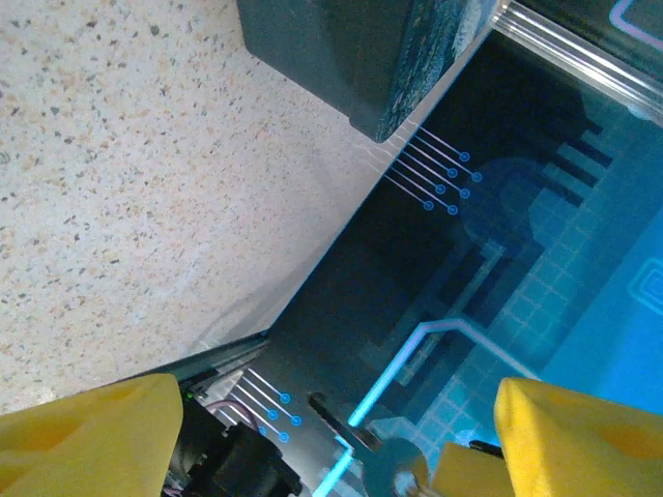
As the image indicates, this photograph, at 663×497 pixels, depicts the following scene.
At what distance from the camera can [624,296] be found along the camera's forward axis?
2.196ft

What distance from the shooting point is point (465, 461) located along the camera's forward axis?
0.332 ft

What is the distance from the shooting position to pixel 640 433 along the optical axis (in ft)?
0.224

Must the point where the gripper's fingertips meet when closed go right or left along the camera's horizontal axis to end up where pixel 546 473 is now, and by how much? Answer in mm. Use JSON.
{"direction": "right", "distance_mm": 38}

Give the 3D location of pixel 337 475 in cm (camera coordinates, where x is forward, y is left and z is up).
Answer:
(69.4, -1.0, -39.5)

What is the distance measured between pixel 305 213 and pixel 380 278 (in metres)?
0.326

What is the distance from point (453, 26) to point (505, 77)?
68.6 cm

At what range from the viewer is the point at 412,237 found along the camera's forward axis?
0.722 m

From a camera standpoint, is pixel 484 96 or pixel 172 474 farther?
pixel 484 96

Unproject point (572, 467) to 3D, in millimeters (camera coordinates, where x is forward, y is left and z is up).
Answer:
(64, -39, -35)

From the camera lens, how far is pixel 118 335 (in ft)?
0.805

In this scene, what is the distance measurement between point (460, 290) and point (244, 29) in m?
0.619

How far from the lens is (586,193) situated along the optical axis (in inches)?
27.38

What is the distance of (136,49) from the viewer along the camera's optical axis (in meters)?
0.133

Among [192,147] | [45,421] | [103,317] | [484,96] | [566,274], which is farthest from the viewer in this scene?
[484,96]

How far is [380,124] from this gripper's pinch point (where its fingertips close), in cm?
10.4

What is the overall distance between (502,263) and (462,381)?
215mm

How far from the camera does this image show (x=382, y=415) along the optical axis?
2.290ft

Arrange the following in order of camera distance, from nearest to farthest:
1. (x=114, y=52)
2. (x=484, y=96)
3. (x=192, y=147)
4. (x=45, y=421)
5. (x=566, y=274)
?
(x=45, y=421)
(x=114, y=52)
(x=192, y=147)
(x=566, y=274)
(x=484, y=96)

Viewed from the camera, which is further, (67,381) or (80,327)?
(67,381)

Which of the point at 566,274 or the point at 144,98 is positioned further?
the point at 566,274

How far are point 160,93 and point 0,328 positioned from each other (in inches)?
4.45

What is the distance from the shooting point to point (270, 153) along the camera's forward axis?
0.880 ft

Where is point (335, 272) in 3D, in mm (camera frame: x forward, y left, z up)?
(727, -7, -45)

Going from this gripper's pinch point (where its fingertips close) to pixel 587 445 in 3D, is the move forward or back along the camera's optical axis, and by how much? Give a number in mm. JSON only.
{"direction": "back", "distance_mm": 32}

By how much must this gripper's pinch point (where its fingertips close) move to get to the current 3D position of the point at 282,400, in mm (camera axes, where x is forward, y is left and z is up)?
(622, 89, -237)

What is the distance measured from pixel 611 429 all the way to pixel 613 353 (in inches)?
29.13
